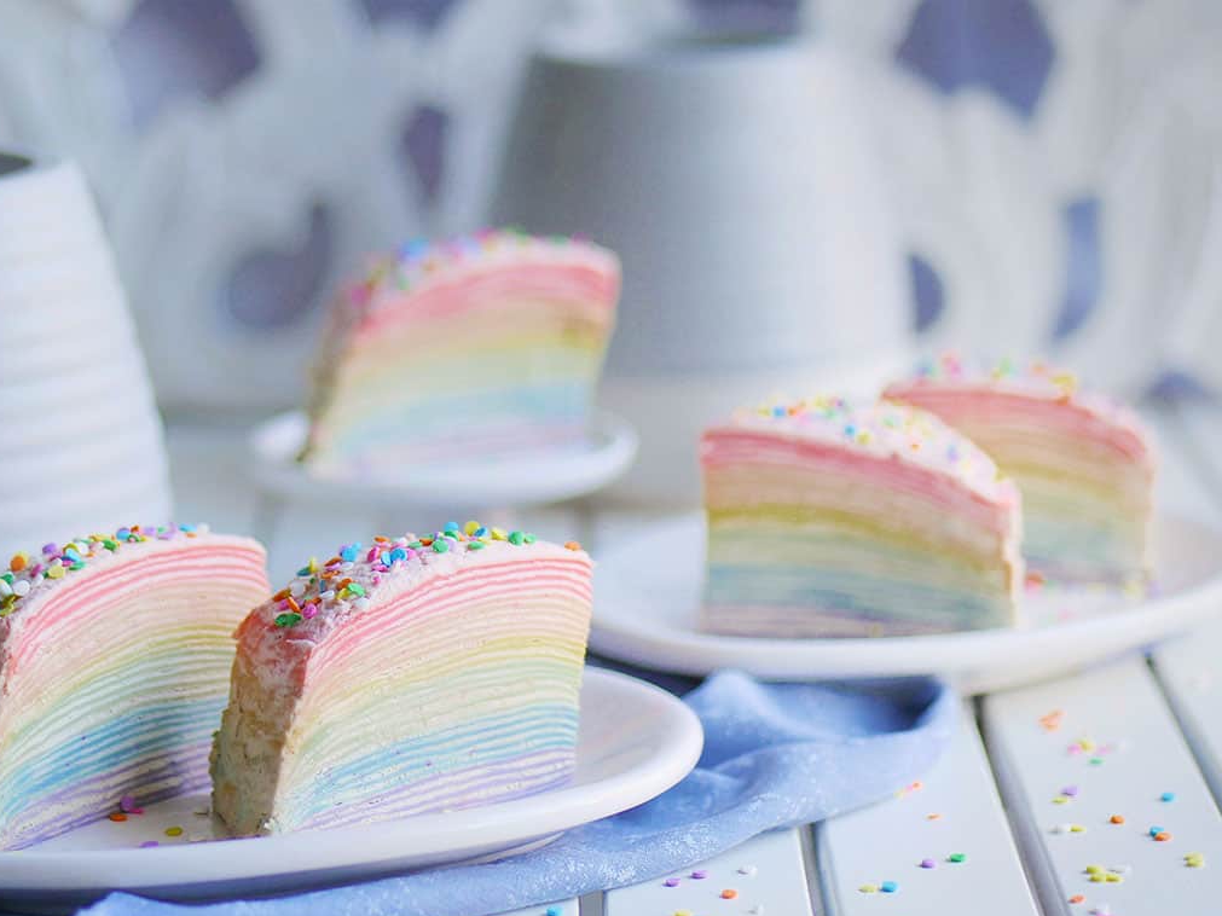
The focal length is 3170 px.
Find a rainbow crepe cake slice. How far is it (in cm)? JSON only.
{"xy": [405, 682], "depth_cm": 77.0}
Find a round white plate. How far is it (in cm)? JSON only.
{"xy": [262, 864], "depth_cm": 72.4}
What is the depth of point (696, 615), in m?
0.95
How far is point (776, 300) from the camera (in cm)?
109.8
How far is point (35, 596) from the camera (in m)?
0.76
